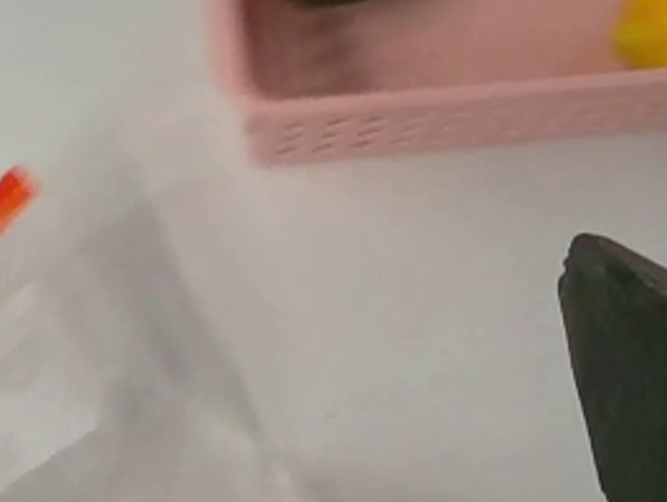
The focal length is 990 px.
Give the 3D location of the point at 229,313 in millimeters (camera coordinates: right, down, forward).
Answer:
(-41, 24, 389)

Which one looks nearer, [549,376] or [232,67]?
[232,67]

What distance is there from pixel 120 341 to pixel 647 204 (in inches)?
8.80

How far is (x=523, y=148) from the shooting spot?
42.2cm

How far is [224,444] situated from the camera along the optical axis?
377 millimetres

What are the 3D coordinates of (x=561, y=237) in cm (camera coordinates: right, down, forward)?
(9.3, -0.6, 41.4)

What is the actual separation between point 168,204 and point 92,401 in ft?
0.270

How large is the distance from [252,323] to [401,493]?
8.4cm

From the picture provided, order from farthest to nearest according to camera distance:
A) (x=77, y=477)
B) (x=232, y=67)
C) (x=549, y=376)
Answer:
(x=549, y=376)
(x=77, y=477)
(x=232, y=67)

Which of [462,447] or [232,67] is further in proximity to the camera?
[462,447]

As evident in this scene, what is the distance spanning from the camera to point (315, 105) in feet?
1.074

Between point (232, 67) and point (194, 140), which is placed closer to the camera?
point (232, 67)

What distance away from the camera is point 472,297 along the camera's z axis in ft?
1.323

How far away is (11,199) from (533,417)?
213 mm

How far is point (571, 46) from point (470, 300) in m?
0.123

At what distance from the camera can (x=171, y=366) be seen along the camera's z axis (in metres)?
0.382

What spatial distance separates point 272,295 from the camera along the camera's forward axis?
1.291 feet

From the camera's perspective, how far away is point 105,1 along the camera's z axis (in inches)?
16.35

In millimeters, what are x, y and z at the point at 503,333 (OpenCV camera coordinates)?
(66, 32, 401)

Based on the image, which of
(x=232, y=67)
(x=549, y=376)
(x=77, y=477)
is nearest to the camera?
(x=232, y=67)

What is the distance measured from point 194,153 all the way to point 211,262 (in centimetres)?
4.6

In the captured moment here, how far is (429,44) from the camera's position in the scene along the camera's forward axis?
16.72 inches

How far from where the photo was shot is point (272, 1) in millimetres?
420
